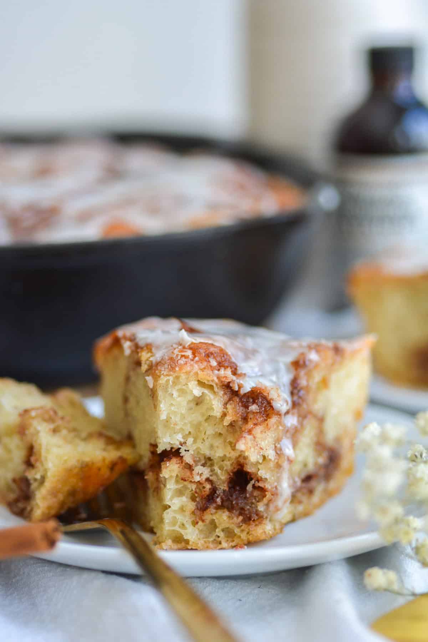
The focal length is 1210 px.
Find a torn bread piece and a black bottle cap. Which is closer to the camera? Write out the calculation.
Torn bread piece: at (232, 426), depth ≈ 37.8 cm
Black bottle cap: at (391, 59), depth ≈ 65.8 cm
Comparison: 37.8 < 65.8
Closer to the camera: torn bread piece
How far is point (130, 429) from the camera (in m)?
0.41
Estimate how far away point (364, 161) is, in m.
0.67
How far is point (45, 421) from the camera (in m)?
0.41
